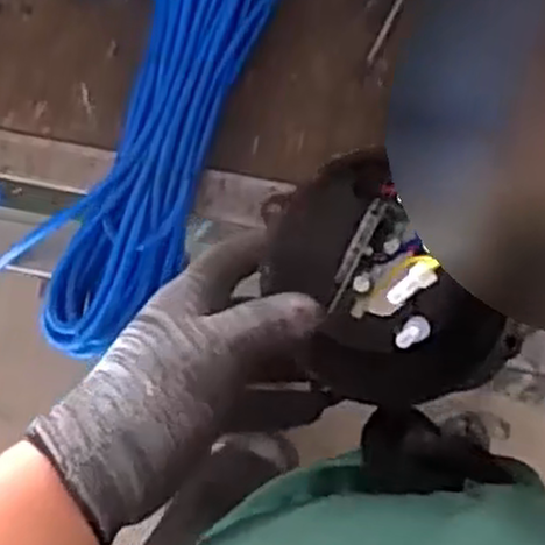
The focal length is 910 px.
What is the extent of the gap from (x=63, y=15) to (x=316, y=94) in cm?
20.4

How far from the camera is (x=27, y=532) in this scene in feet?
1.31

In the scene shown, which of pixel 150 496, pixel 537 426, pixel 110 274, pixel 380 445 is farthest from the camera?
pixel 537 426

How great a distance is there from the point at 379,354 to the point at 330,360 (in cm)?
2.7

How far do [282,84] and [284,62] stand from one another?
0.056ft

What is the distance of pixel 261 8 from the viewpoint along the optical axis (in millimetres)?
659

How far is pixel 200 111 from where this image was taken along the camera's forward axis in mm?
651

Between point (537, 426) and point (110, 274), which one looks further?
point (537, 426)

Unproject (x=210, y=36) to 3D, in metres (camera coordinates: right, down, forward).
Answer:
(-0.045, -0.171, 0.647)

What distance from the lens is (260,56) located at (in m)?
0.68

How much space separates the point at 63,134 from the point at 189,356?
340mm

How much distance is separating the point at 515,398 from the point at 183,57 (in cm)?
95.7

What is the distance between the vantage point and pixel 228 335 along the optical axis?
0.41 meters

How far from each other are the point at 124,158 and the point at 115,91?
2.64 inches

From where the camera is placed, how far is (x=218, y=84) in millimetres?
652

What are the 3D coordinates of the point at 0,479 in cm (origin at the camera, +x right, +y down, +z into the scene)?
(-11.5, 8.6, 39.9)

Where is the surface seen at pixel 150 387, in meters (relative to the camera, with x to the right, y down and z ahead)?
(-0.053, 0.049, 0.403)

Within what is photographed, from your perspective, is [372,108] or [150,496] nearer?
[150,496]

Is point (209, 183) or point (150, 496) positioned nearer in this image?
point (150, 496)

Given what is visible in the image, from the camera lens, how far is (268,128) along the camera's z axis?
67.9cm

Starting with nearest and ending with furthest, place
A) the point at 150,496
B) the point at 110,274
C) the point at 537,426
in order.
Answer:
the point at 150,496
the point at 110,274
the point at 537,426

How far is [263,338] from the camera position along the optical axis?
0.42 meters

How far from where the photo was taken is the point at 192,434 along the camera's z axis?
0.42 metres
